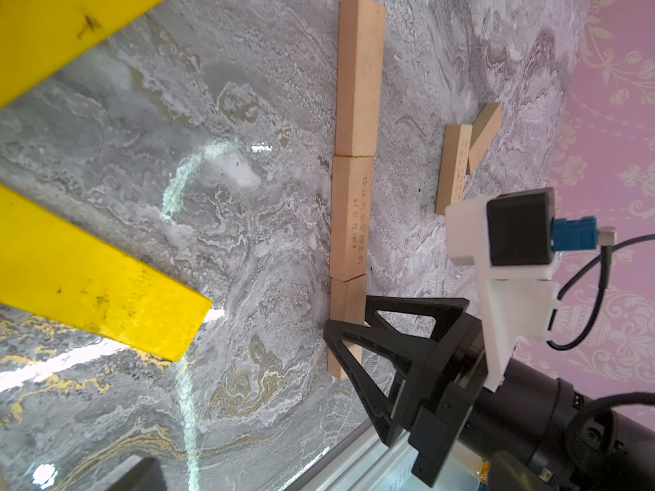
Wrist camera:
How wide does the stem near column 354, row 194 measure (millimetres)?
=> 27 millimetres
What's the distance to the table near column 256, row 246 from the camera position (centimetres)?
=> 18.4 centimetres
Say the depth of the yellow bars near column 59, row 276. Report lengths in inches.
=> 4.4 inches
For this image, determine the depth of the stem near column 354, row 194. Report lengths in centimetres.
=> 21.0 centimetres
